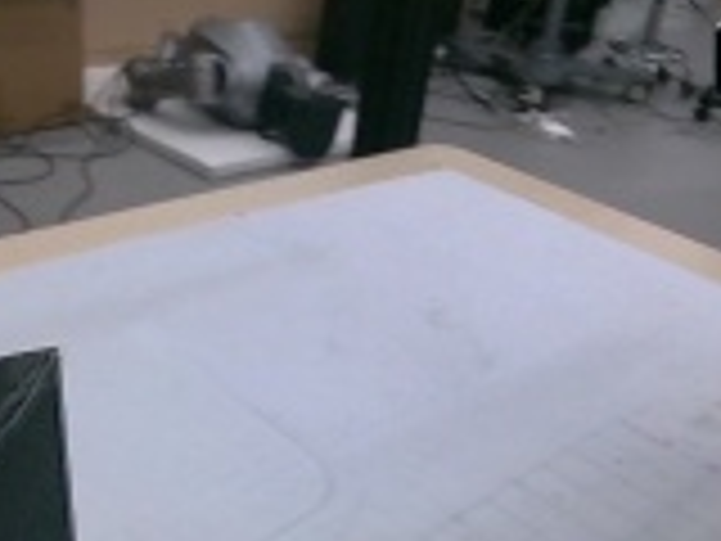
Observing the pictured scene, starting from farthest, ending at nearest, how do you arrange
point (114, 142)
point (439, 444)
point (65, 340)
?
point (114, 142)
point (65, 340)
point (439, 444)

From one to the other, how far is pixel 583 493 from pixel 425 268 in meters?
0.206

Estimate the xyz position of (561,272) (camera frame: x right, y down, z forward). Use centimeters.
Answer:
(11.8, 0.2, 58.9)

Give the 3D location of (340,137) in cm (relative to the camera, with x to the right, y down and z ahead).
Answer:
(-5.7, -34.5, 262.6)

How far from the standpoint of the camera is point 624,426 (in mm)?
441

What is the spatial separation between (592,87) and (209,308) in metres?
3.364

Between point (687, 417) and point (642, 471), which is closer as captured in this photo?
point (642, 471)

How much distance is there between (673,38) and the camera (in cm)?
398.0

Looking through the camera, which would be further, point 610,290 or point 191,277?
point 610,290

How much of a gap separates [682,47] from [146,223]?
372.1cm

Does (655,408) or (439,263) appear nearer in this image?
(655,408)

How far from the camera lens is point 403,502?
368 millimetres

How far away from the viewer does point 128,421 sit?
1.278ft

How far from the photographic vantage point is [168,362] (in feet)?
1.423

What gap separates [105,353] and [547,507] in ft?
0.666

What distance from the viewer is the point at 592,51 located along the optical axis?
3765 mm

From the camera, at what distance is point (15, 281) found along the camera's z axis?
0.482 m

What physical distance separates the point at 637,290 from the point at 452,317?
0.131 metres

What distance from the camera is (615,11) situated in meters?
3.976

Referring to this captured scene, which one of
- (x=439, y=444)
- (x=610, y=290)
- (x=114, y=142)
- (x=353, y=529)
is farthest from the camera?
(x=114, y=142)

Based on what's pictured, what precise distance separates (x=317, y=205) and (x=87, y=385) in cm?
25.4

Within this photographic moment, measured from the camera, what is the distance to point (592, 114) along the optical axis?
11.554 ft

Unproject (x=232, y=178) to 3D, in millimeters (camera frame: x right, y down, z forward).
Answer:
(-325, -228, 2480)
